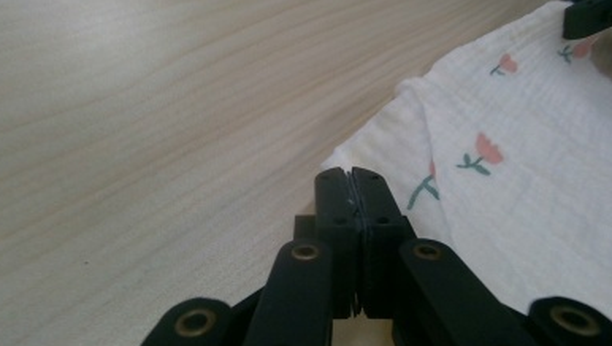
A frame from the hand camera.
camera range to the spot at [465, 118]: 18cm
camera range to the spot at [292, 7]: 20cm
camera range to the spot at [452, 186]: 16cm
